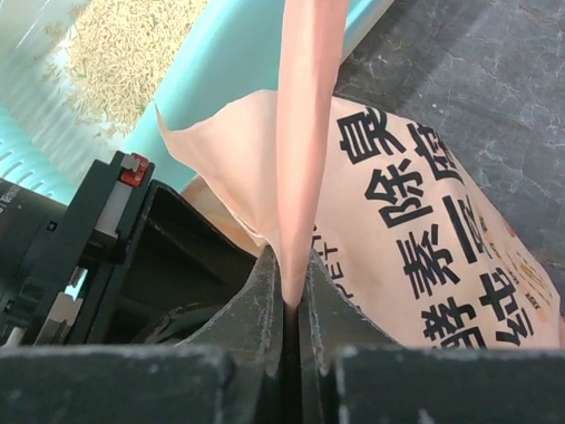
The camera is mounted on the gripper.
- Figure out the depth difference between the spot at column 535, row 39 and the closer spot at column 25, row 247
- 196 mm.
- Is the distance from the camera to the spot at column 227, row 253 smaller than the distance from the camera to the spot at column 439, row 40? Return a boolean.
- true
- Which is the more distant of the spot at column 44, row 400 and the spot at column 409, row 243?
- Farther: the spot at column 409, row 243
- What's the distance between the spot at column 439, row 40 and the spot at column 409, row 243?
- About 258 mm, straight-line.
- From this vantage point, how far off is the spot at column 69, row 371?
- 34 mm or so.
